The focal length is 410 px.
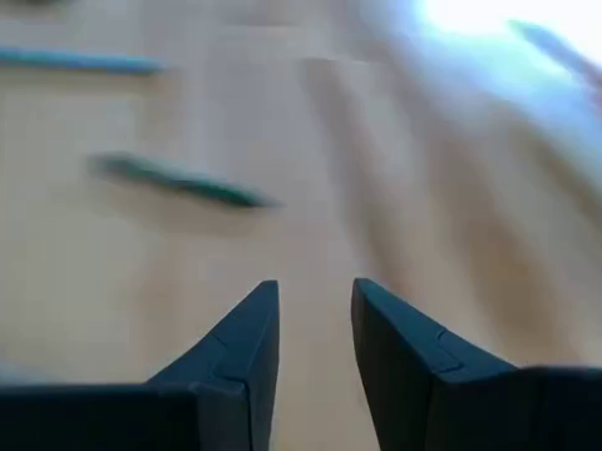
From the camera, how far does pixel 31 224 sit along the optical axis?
0.18 m

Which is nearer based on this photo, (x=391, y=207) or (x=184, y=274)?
(x=184, y=274)

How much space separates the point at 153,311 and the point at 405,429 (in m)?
0.12

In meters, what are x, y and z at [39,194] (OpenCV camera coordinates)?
(-0.125, -0.015, 0.185)

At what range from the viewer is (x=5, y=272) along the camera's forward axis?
161mm

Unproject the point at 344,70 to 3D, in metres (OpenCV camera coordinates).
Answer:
(0.029, -0.106, 0.281)

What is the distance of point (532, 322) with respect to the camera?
7.43 inches

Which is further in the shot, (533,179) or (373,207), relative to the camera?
(533,179)

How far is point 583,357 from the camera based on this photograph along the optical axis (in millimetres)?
182

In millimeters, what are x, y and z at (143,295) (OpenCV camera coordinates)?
(-66, 29, 166)

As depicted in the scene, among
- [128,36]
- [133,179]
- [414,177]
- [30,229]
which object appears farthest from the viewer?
[128,36]

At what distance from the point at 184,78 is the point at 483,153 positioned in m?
0.19

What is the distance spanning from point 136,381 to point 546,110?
299 mm

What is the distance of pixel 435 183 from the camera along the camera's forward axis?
23.1cm

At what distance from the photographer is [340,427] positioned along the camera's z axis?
149 mm

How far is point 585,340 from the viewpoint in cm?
18.7

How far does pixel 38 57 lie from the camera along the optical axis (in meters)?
0.24

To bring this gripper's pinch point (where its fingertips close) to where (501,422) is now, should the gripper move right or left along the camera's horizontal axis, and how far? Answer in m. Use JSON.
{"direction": "right", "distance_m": 0.019}

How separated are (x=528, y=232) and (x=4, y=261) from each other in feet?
0.82

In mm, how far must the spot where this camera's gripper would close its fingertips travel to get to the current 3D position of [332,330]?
67

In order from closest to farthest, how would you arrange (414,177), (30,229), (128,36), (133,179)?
(30,229), (133,179), (414,177), (128,36)

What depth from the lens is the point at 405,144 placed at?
24.6 centimetres

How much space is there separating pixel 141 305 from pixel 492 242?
17.1 cm

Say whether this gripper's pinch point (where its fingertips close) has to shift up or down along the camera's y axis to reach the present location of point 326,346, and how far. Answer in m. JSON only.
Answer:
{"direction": "down", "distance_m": 0.030}

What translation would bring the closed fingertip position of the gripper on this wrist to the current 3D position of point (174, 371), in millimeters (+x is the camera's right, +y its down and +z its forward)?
(-22, 3, -50)
